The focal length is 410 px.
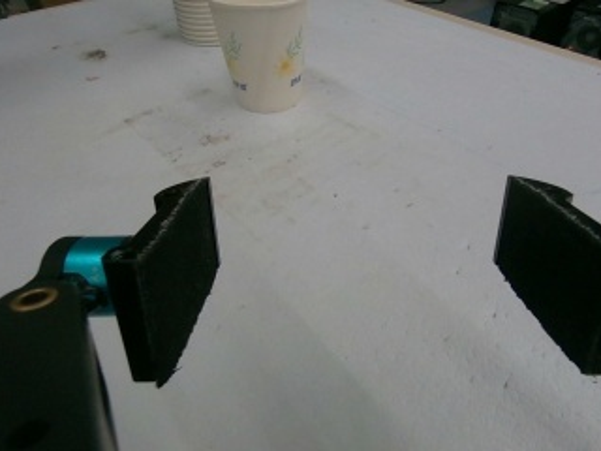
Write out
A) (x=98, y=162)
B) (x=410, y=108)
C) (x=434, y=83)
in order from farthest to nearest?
(x=434, y=83) > (x=410, y=108) > (x=98, y=162)

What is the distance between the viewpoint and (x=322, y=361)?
173 millimetres

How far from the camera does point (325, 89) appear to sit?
1.127ft

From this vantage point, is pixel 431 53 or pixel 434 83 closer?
pixel 434 83

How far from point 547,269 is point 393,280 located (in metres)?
0.115

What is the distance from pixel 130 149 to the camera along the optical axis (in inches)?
11.46

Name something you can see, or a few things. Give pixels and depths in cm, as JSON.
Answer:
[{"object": "single cup", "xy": [263, 51], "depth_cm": 28.3}]

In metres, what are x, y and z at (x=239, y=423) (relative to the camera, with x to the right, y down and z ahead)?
(-0.023, 0.076, 0.158)

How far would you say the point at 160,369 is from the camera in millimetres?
78

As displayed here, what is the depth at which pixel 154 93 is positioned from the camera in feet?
1.146

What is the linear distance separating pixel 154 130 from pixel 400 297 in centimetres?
22.0

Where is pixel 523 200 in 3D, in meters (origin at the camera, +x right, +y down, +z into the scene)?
(0.054, -0.006, 0.096)

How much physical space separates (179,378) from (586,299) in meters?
0.151

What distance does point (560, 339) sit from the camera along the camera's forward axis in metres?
0.083

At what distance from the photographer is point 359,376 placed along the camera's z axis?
0.168 m

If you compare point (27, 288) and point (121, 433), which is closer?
point (27, 288)

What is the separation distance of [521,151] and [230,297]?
217 millimetres

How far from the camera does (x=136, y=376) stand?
3.02 inches
